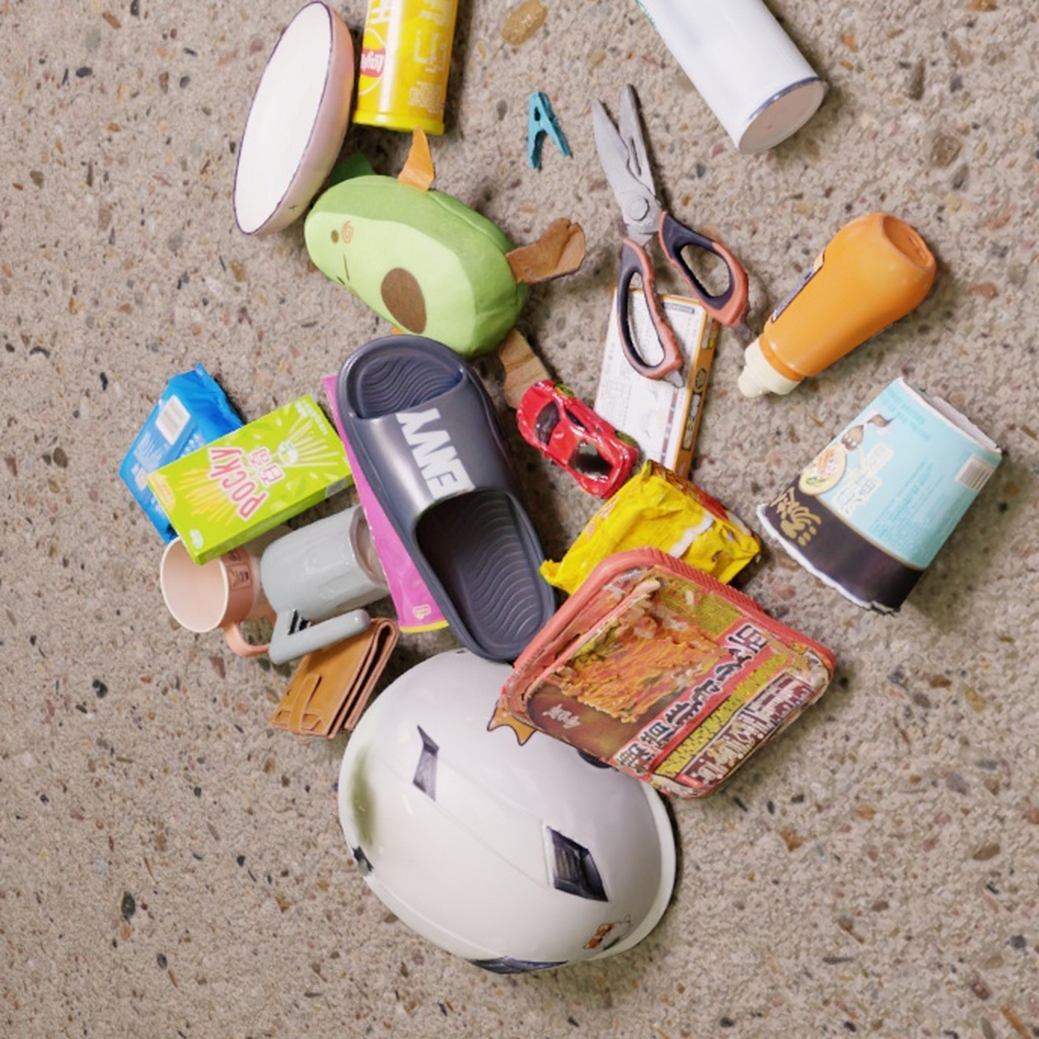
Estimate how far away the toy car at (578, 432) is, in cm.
99.8
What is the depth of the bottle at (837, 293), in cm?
89.1
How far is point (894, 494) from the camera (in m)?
0.801
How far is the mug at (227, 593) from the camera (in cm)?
120.1
